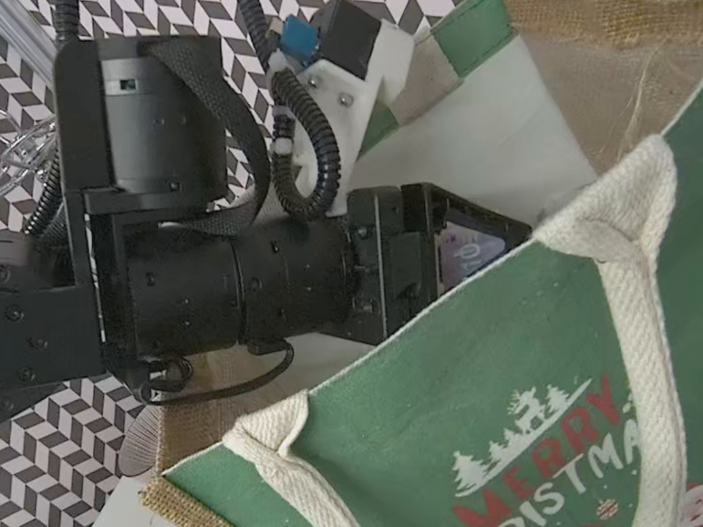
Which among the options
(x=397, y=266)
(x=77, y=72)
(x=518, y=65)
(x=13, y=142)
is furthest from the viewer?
(x=13, y=142)

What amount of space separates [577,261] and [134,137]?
0.16 metres

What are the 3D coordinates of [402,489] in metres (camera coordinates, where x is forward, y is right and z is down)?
(0.228, 0.018, 0.078)

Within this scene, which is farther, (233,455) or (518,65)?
(518,65)

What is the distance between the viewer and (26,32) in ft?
2.43

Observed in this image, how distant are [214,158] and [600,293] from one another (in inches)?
5.68

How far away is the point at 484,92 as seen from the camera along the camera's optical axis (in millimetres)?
369

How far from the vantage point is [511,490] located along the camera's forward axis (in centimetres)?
24.8

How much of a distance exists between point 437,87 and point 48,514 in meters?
0.68

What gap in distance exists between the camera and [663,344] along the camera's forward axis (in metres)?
0.21

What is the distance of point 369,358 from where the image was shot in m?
0.20

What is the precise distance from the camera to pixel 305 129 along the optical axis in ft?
0.95

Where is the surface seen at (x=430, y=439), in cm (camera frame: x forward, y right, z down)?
(22.1, 2.6, 5.8)

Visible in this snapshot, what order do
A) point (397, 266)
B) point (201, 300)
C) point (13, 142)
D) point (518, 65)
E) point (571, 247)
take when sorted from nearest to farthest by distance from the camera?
point (571, 247) → point (201, 300) → point (397, 266) → point (518, 65) → point (13, 142)

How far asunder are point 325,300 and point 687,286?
0.13m

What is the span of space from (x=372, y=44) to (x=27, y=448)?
648 mm

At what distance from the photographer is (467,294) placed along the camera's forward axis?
19.9 cm

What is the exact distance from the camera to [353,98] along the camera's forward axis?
0.31 meters

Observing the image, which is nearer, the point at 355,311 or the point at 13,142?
the point at 355,311

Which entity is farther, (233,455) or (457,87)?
(457,87)

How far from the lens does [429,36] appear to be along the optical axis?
14.13 inches

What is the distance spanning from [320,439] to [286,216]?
0.11 m

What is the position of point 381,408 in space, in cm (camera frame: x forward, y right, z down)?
(20.7, 0.9, 4.5)
